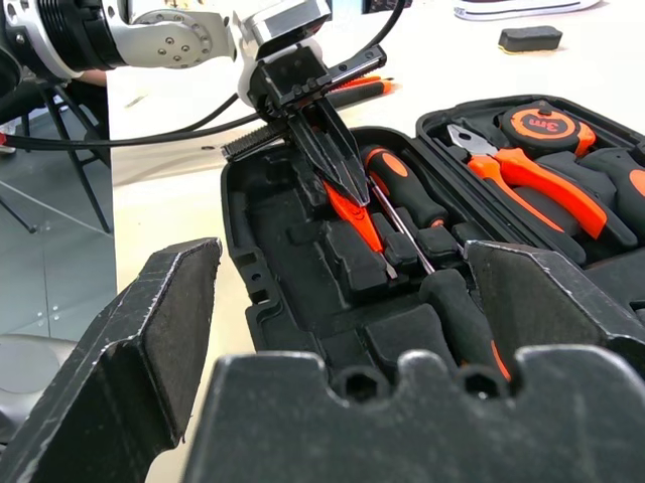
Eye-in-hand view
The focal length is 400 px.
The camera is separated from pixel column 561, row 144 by 283 mm.
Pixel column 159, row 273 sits 71 mm from the camera.
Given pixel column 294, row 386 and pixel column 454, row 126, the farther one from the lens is pixel column 454, row 126.
